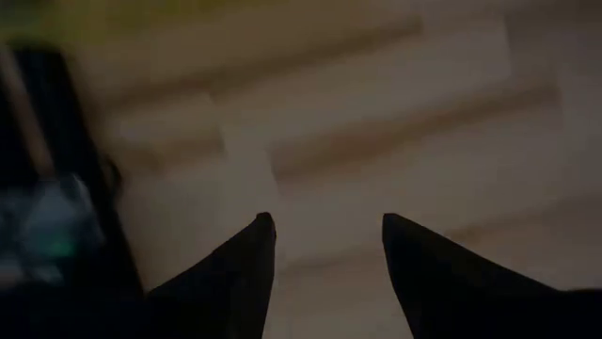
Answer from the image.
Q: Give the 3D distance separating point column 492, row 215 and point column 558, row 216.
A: 4.5 cm
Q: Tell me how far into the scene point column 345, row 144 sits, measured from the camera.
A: 22.0 cm
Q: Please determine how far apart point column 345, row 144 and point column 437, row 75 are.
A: 7.8 cm
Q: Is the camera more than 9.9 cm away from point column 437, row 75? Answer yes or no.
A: Yes
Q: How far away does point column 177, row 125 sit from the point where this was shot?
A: 22.9 cm
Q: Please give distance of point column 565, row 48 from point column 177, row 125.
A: 27.3 cm
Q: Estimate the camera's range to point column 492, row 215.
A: 21.7 cm
